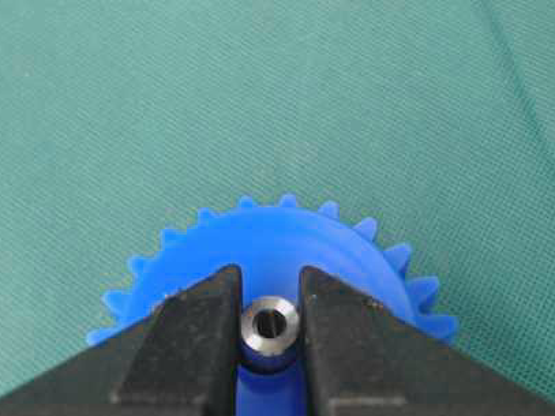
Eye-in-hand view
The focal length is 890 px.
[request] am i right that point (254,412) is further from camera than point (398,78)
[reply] No
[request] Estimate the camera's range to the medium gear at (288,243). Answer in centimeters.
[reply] 17.6 cm
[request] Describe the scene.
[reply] A blue plastic gear lies over a green, textured surface. Two dark gripper fingers reach in from the bottom of the view, on either side of a shiny metal piece with a dark hole at the gear's centre.
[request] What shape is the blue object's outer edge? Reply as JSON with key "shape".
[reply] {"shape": "round with teeth"}
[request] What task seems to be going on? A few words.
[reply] Gripping or placing a gear
